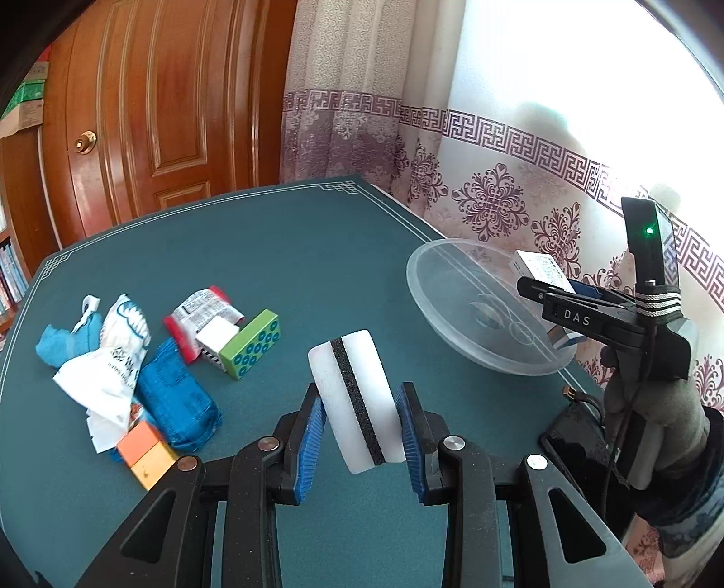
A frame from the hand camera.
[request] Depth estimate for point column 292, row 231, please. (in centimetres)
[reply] Roughly 38.6 cm.
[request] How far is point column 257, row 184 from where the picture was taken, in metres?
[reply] It's about 0.809 m away.
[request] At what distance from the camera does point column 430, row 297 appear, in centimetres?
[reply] Depth: 31.8 cm.
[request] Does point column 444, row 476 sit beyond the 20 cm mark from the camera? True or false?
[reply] false
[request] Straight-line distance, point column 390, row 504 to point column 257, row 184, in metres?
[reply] The distance is about 0.944 m.
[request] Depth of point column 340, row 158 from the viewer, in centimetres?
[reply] Close to 54.1 cm.
